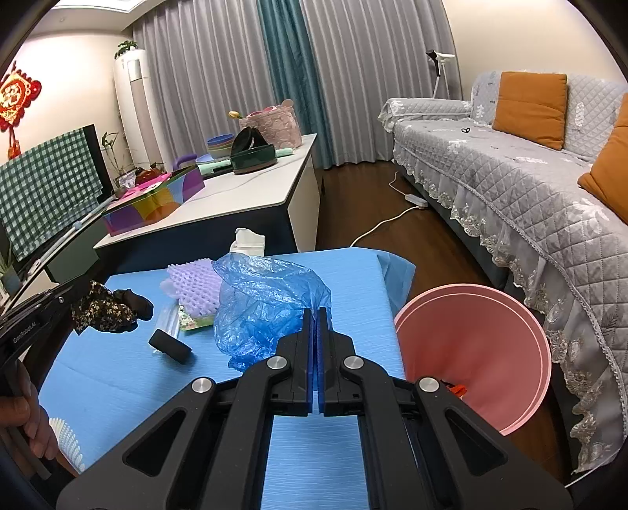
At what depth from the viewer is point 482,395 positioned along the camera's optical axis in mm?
329

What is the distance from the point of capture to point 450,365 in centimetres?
40.2

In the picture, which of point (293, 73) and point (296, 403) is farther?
point (293, 73)

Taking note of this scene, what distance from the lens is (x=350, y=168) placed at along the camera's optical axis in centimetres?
203.1

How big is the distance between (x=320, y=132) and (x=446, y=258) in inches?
63.70

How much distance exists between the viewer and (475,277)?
689 millimetres

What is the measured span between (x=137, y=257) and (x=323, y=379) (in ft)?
1.921

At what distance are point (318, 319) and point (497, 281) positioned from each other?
0.695 meters

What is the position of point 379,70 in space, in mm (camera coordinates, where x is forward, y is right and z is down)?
(1571, 569, -1626)

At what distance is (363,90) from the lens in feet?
5.550

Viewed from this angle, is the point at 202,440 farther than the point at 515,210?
No

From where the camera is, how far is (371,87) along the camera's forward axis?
1670mm

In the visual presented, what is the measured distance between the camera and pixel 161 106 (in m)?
1.698

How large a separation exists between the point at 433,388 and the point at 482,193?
27.69 inches

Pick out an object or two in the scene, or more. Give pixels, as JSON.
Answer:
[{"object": "crumpled dark floral-print cloth scrap", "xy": [102, 310]}]

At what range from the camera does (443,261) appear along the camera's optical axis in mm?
800

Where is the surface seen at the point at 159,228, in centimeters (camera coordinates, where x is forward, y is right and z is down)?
(42.3, -31.9, -6.0)

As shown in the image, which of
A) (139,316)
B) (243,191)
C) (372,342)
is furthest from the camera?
(243,191)
